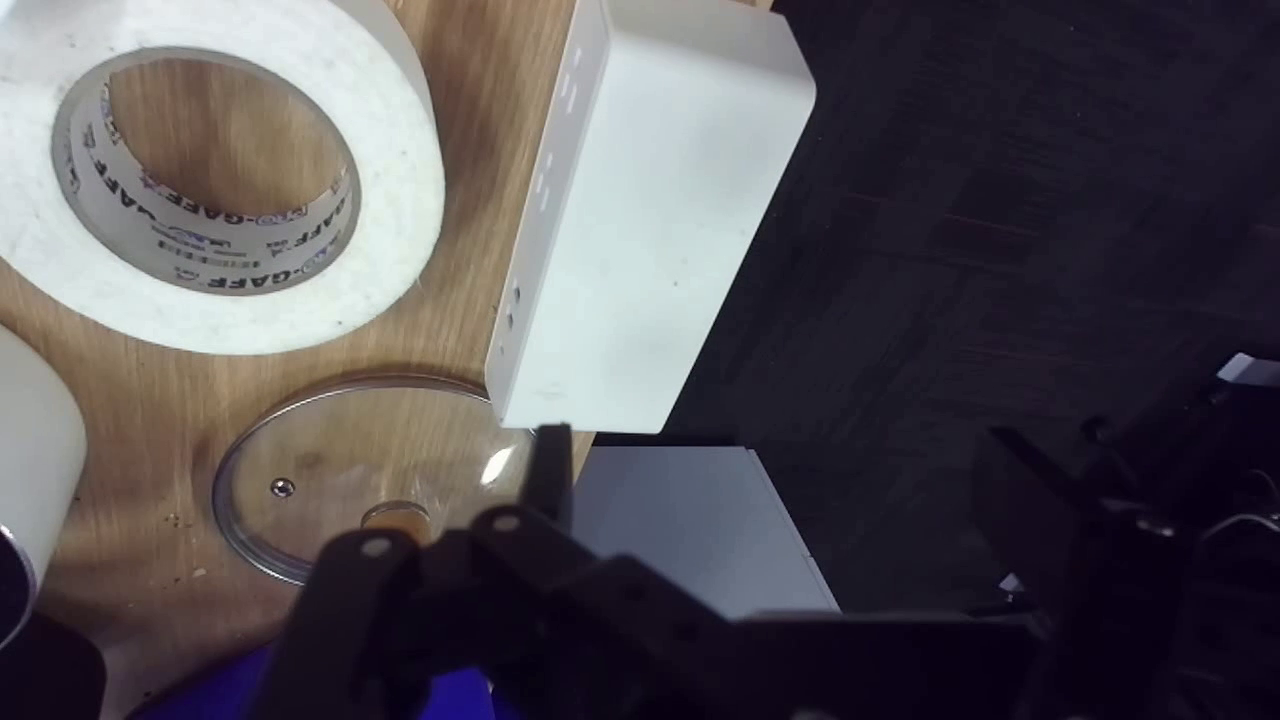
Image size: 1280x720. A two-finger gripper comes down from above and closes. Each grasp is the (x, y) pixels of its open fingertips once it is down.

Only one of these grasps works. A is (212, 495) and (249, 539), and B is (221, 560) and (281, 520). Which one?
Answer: B

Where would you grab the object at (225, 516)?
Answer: [[168, 505], [283, 512]]

